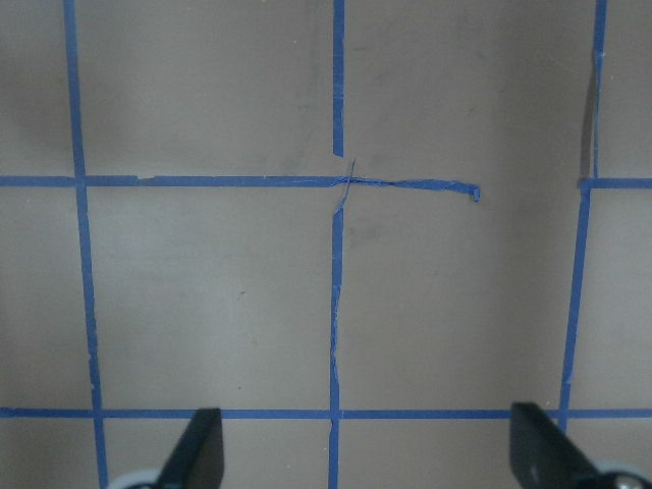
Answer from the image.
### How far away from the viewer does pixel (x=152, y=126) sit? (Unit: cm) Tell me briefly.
Pixel (x=152, y=126) sits 44.6 cm from the camera.

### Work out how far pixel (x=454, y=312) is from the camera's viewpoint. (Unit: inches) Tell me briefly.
The range from the camera to pixel (x=454, y=312) is 19.0 in.

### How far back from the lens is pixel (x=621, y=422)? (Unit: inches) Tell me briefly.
From the lens, pixel (x=621, y=422) is about 19.9 in away.

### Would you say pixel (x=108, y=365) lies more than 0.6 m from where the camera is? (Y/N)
N

